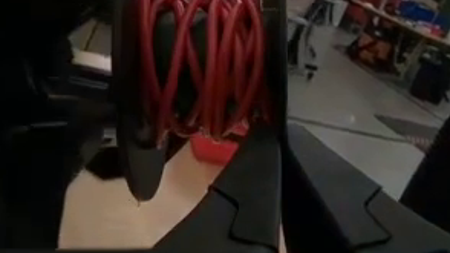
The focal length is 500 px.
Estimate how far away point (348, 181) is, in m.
0.07
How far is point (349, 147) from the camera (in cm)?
328.1
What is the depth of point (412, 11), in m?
5.39
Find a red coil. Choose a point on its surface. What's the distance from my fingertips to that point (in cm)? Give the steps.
Where the fingertips would meet: pixel (278, 145), depth: about 10.9 cm
Red coil: pixel (228, 78), depth: about 11.7 cm
Forward = object depth - fingertip depth = 11.7 - 10.9 = 0.8 cm
Right of the fingertips: about -1.1 cm
Down from the fingertips: about -1.4 cm
Distance = sqrt(forward^2 + right^2 + down^2) = sqrt(0.8^2 + (-1.1)^2 + (-1.4)^2) = 2.0 cm
